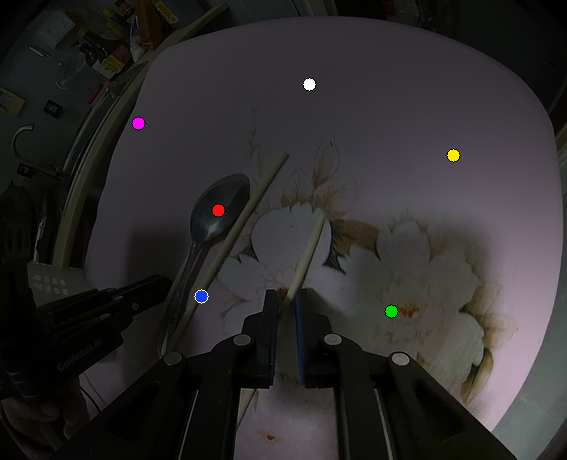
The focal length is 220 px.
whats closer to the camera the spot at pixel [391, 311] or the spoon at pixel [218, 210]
The spot at pixel [391, 311]
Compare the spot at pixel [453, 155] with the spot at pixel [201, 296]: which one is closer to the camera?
The spot at pixel [453, 155]
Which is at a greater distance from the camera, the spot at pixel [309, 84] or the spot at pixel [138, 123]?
The spot at pixel [138, 123]
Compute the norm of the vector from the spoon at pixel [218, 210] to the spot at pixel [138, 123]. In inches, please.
8 in
